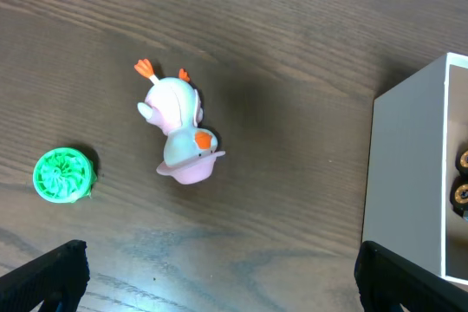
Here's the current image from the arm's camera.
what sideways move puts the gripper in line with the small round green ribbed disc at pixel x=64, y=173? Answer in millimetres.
Left by 141 millimetres

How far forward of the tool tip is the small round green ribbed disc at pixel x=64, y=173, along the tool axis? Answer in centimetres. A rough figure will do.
15 centimetres

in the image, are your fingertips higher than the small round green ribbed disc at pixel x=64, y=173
No

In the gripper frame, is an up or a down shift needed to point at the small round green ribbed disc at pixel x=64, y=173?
Down

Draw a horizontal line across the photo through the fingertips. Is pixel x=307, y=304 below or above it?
Below

